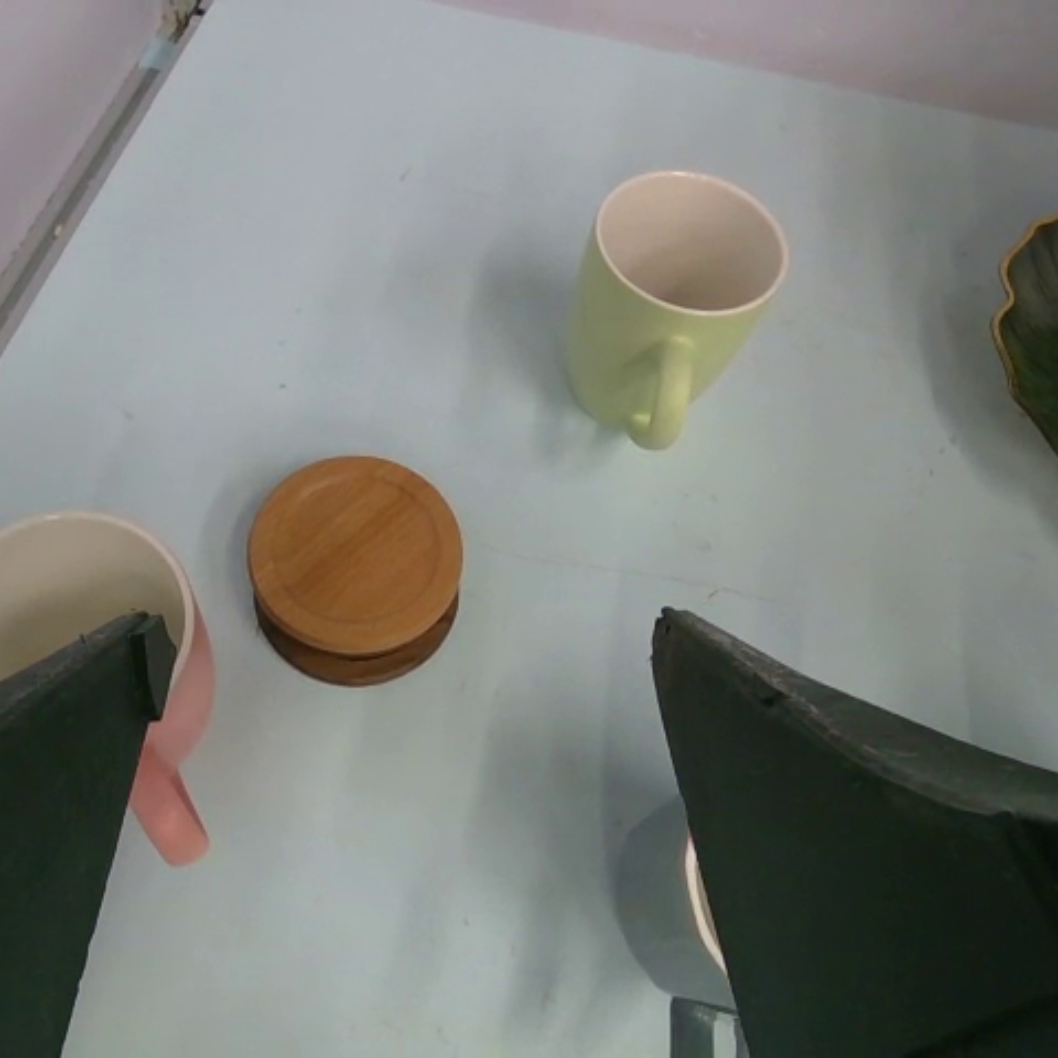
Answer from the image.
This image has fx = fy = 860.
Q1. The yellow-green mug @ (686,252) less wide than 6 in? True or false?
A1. true

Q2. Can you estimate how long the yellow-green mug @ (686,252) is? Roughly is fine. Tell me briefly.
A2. Probably 5 in.

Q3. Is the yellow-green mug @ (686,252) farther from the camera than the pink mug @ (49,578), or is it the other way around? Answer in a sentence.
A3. It's the yellow-green mug.

